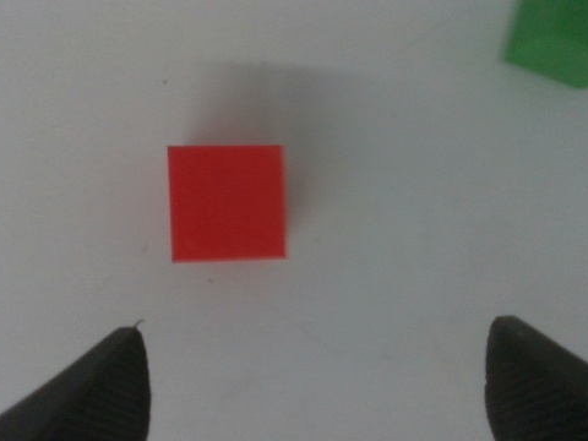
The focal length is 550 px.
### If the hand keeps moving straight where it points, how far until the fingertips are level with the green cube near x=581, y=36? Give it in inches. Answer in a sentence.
Moving straight along its axis, the tool tip reaches the level of the green cube near x=581, y=36 after 6.8 inches.

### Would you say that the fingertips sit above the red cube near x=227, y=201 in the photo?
No.

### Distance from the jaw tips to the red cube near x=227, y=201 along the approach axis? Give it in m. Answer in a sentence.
In the gripper's forward direction, the gap from the tips to the red cube near x=227, y=201 measures 0.127 meters.

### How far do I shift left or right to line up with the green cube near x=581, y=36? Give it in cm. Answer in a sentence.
The sideways correction needed to align the end effector with the green cube near x=581, y=36 is 12.8 centimeters to the right.

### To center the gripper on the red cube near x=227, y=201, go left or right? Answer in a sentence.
Compared with the jaws, the red cube near x=227, y=201 is off to the left.

